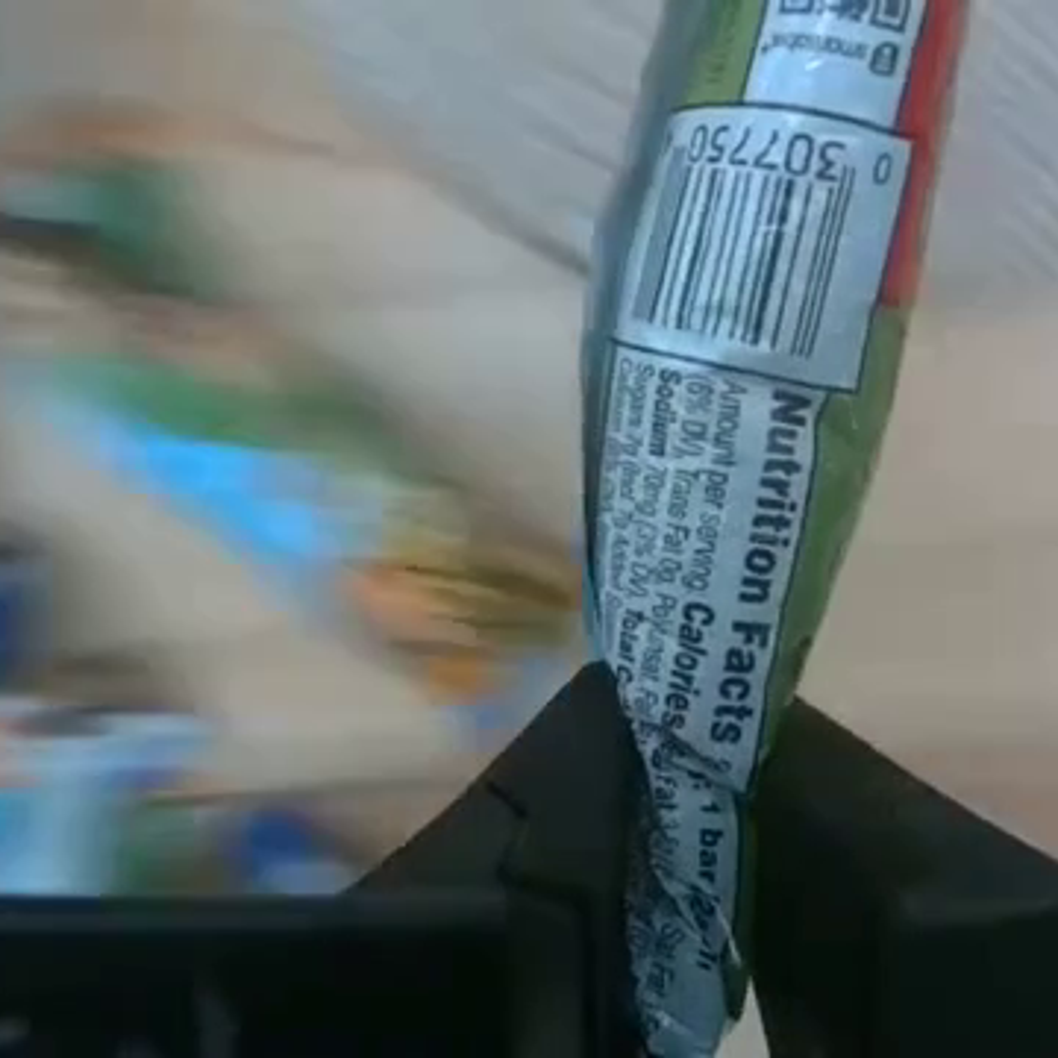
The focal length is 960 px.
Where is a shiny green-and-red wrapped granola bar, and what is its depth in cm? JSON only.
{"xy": [759, 383], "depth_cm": 7.5}
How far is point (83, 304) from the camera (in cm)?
16.8
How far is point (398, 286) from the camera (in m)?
0.161
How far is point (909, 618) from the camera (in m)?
0.156
